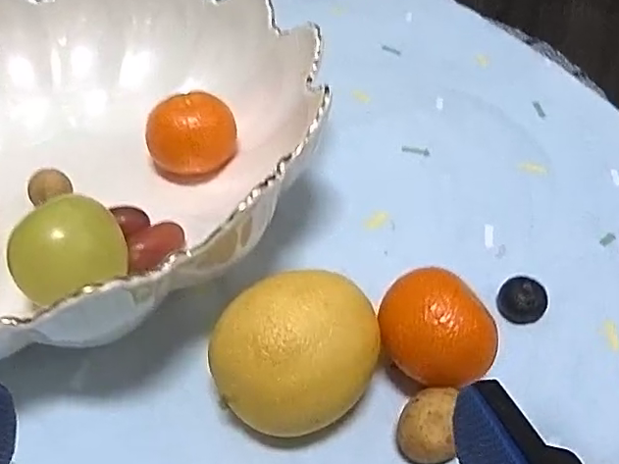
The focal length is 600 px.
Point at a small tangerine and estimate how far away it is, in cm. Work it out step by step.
Position in the image: (191, 133)
Endpoints: (147, 146), (237, 127)
Size in pixels = √((237 − 147)² + (146 − 127)²) = 92 px
Physical size ≈ 4.4 cm
Distance = focal length × physical size / size in pixels = 600 × 4.4 / 92 = 28.7 cm
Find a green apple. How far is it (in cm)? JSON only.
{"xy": [67, 245], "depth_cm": 21.7}
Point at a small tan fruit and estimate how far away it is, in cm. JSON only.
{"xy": [425, 426], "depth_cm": 18.2}
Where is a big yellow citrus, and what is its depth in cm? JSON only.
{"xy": [294, 351], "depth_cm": 17.9}
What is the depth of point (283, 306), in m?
0.187
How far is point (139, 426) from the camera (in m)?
0.212
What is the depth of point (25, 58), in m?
0.359
